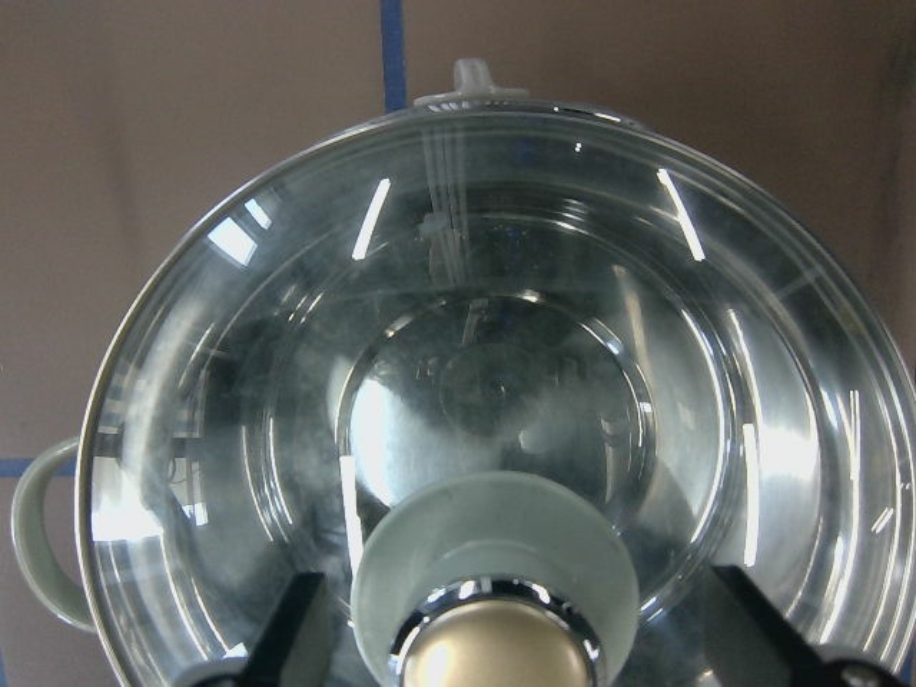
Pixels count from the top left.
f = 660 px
whats the distance gripper tips -> the gold knob at (x=491, y=643) -> The distance from the fingertips to the gold knob at (x=491, y=643) is 3.2 centimeters.
